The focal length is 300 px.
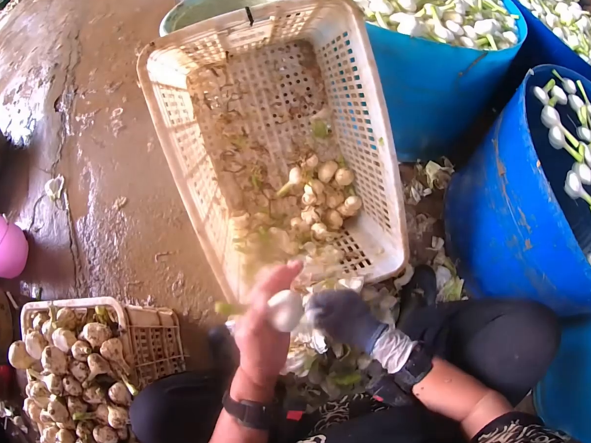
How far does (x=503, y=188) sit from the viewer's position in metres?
0.469

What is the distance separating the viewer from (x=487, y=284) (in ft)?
2.088

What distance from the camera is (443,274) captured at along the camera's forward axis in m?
0.725

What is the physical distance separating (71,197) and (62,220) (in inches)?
3.43

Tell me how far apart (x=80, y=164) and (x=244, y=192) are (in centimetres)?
69.6

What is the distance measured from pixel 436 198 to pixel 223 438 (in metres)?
0.785

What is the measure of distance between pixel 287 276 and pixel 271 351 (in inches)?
3.64

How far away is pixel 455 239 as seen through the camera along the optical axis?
0.705 meters

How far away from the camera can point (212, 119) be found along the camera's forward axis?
64.3cm

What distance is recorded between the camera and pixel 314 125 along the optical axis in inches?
27.09

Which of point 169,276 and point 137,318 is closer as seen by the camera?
point 137,318

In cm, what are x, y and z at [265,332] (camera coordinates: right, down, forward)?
(-3.4, 12.5, 32.4)

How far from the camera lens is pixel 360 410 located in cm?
38.6

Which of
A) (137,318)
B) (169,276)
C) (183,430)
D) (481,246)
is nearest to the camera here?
(183,430)

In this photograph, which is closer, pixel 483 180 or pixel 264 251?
pixel 483 180

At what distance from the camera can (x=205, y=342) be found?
0.727 m

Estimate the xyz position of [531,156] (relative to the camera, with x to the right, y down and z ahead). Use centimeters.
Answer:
(38.6, -10.5, 37.4)

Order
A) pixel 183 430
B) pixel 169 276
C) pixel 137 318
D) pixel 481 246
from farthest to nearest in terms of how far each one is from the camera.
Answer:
pixel 169 276 > pixel 481 246 > pixel 137 318 > pixel 183 430

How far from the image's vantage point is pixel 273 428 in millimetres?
309

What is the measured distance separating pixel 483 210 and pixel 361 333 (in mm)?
393

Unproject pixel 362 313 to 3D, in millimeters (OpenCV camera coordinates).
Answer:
(90, 124, 387)

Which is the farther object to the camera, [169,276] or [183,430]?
[169,276]

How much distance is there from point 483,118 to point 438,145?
6.67 inches
